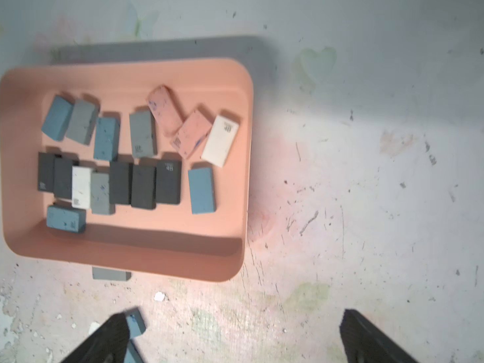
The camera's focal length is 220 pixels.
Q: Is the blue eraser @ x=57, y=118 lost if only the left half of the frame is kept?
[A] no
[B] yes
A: [A] no
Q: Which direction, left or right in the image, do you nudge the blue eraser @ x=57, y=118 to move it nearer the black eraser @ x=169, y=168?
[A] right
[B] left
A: [A] right
